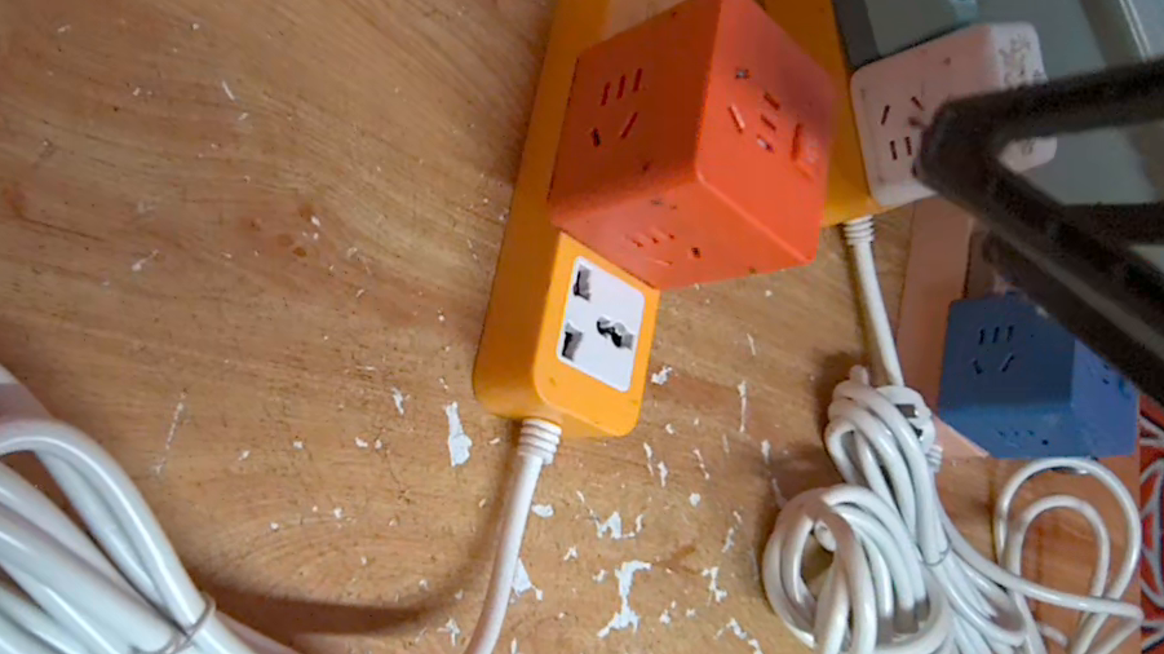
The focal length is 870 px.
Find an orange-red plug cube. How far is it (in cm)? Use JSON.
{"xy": [700, 101], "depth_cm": 23.3}
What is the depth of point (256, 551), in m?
0.239
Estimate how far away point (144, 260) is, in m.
0.226
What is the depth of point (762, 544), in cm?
37.0
